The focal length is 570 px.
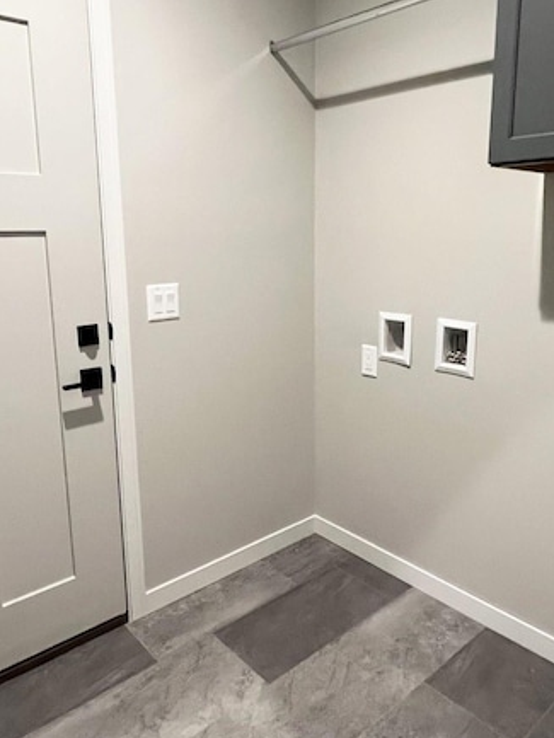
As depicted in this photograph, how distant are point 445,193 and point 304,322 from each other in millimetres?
845

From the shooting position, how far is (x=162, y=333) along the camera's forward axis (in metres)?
2.07

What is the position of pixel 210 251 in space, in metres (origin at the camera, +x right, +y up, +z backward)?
(-0.25, 0.45, -2.15)

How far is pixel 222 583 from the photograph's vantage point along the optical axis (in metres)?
2.44

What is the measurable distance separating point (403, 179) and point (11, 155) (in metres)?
1.34

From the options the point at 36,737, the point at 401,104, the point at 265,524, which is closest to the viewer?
the point at 36,737

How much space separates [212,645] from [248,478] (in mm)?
659

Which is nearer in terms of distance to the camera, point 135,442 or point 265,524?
point 135,442

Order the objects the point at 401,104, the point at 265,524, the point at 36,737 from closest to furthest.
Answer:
1. the point at 36,737
2. the point at 401,104
3. the point at 265,524

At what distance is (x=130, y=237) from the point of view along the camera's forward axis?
6.31 feet

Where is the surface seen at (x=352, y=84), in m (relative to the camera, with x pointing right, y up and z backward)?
(0.30, 1.14, -2.21)

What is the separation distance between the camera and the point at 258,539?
8.47 ft

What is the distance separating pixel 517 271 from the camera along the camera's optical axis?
6.05 ft

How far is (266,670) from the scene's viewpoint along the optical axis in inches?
77.1

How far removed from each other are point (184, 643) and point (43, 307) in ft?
4.17

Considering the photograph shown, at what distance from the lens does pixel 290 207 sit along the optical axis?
2.38 metres

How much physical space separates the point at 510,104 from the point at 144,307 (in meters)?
1.30

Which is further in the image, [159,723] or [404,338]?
[404,338]

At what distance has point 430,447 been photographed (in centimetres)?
223

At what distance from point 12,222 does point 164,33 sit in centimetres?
84

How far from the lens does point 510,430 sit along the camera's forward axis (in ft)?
6.46

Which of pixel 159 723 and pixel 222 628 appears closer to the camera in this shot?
pixel 159 723

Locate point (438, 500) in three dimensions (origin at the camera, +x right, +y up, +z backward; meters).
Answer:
(0.63, -0.50, -2.24)
